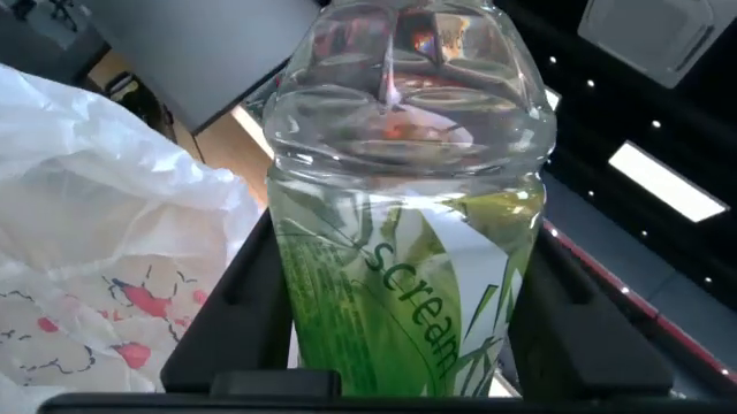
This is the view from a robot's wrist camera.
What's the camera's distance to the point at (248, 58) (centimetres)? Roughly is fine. 58 centimetres
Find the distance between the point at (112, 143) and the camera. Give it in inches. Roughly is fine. 9 inches
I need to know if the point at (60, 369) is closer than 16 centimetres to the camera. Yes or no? No
